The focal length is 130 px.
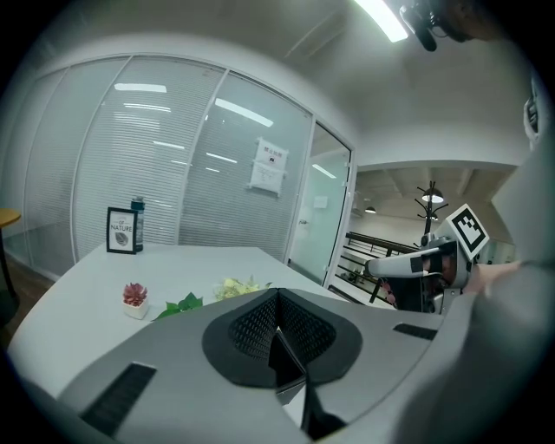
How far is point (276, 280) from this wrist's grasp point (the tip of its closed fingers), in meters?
0.50

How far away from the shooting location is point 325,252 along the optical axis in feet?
6.72

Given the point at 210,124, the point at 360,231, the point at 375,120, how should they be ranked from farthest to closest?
1. the point at 360,231
2. the point at 375,120
3. the point at 210,124

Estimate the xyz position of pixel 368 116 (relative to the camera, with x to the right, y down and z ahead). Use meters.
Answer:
(1.697, -2.000, 1.753)

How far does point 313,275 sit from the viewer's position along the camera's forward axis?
2168 mm

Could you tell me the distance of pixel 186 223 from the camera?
0.94m

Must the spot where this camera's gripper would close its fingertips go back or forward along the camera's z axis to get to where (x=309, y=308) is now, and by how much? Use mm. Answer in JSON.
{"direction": "back", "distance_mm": 38}

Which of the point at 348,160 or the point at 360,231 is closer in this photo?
the point at 348,160

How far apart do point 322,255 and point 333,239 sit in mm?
333

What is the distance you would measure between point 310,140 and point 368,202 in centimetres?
433.4

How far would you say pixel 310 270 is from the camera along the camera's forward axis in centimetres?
223.4

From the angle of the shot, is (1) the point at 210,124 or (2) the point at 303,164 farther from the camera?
(2) the point at 303,164

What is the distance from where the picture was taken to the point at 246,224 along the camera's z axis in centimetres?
119.3

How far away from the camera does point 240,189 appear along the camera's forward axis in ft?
3.66

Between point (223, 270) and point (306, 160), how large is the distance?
1.39m

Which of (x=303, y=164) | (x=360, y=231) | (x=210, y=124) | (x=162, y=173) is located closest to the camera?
(x=162, y=173)

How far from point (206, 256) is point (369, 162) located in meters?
2.45

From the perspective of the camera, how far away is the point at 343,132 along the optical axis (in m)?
1.67

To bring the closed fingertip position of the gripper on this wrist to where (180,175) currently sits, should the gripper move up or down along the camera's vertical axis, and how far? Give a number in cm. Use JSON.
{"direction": "up", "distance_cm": 42.1}

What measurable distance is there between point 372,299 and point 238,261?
177.0 cm

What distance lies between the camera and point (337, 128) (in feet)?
5.25

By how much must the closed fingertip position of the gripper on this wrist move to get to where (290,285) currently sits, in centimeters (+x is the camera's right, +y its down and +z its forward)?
(5.1, 22.4, 43.3)

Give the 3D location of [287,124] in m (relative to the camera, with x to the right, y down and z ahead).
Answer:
(0.108, -1.075, 1.225)

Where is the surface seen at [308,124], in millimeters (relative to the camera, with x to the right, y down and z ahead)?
(374, -1204, 1353)

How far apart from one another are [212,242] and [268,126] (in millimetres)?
1236

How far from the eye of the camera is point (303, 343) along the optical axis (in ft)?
0.22

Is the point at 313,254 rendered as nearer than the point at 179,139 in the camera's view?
No
